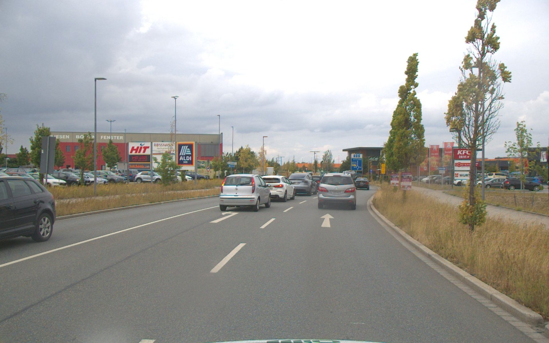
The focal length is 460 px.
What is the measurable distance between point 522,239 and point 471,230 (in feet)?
3.41

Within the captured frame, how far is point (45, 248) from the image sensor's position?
31.1 ft

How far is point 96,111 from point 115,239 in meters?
20.9

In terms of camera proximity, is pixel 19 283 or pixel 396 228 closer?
pixel 19 283

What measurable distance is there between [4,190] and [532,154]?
3275cm

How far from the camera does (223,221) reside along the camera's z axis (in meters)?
14.6

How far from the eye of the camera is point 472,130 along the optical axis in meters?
10.8

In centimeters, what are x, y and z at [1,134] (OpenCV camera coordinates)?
(-1335, -158, 2221)

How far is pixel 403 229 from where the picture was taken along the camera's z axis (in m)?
12.5

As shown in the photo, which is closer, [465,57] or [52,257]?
[52,257]

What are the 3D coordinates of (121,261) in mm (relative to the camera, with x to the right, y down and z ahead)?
(-2697, 1514, 7887)

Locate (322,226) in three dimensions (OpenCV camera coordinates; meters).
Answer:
(1.29, 1.64, 13.81)

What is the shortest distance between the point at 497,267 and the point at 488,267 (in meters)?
0.17

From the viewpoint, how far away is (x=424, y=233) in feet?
35.5

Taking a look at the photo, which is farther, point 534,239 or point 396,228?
point 396,228

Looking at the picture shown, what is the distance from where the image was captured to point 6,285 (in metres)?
6.27

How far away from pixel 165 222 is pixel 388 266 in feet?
28.3

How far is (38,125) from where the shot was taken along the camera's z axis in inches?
1415

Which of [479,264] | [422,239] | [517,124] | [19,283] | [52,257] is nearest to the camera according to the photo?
[19,283]

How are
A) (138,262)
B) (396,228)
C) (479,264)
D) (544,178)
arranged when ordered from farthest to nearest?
(544,178)
(396,228)
(138,262)
(479,264)

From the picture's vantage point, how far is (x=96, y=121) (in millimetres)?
29258

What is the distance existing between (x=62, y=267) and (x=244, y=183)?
11381 millimetres

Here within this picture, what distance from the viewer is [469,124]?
37.2 ft
